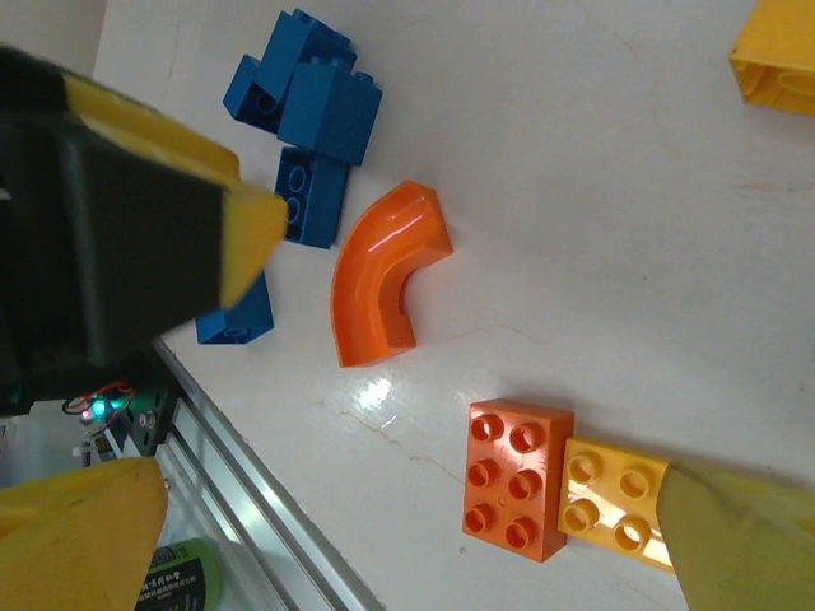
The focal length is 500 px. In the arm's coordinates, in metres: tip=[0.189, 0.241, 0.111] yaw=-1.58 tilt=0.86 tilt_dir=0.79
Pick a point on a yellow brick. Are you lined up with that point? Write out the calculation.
Yellow brick: pixel (611, 497)
Where the gripper would land, going straight down: (598, 426)
Gap right in the picture: about 0.007 m
Gap up in the picture: about -0.021 m
Picture right, in the arm's axes = (cos(yaw), sin(yaw)) = (cos(-1.58), sin(-1.58)) = (-0.009, -1.000)
Picture up, in the arm's axes = (-sin(yaw), cos(yaw)) = (1.000, -0.009)
Move = gap right * picture right + gap up * picture up = 0.007 * (-0.009, -1.000) + (-0.021) * (1.000, -0.009) = (-0.021, -0.007) m
Goal = tip + move = (0.189, 0.241) + (-0.021, -0.007) = (0.168, 0.234) m
Distance to move = sqrt((-0.021)^2 + (-0.007)^2) = 0.022 m
Lined up (within 0.02 m)? 0.022 >= 0.02, so no
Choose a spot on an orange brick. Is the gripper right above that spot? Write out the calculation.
Orange brick: pixel (516, 477)
Where the gripper would land, going straight down: (598, 426)
Gap right in the picture: about -0.021 m
Gap up in the picture: about -0.017 m
Picture right, in the arm's axes = (cos(yaw), sin(yaw)) = (cos(-1.58), sin(-1.58)) = (-0.009, -1.000)
Picture up, in the arm's axes = (-sin(yaw), cos(yaw)) = (1.000, -0.009)
Move = gap right * picture right + gap up * picture up = -0.021 * (-0.009, -1.000) + (-0.017) * (1.000, -0.009) = (-0.017, 0.021) m
Goal = tip + move = (0.189, 0.241) + (-0.017, 0.021) = (0.172, 0.262) m
Distance to move = sqrt((-0.017)^2 + 0.021^2) = 0.027 m
Lined up (within 0.02 m)? 0.027 >= 0.02, so no
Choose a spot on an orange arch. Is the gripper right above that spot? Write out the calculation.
Orange arch: pixel (376, 274)
Where the gripper would land, going straight down: (598, 426)
Gap right in the picture: about -0.090 m
Gap up in the picture: about 0.058 m
Picture right, in the arm's axes = (cos(yaw), sin(yaw)) = (cos(-1.58), sin(-1.58)) = (-0.009, -1.000)
Picture up, in the arm's axes = (-sin(yaw), cos(yaw)) = (1.000, -0.009)
Move = gap right * picture right + gap up * picture up = -0.090 * (-0.009, -1.000) + 0.058 * (1.000, -0.009) = (0.059, 0.089) m
Goal = tip + move = (0.189, 0.241) + (0.059, 0.089) = (0.248, 0.330) m
Distance to move = sqrt(0.059^2 + 0.089^2) = 0.107 m
Lined up (within 0.02 m)? 0.107 >= 0.02, so no
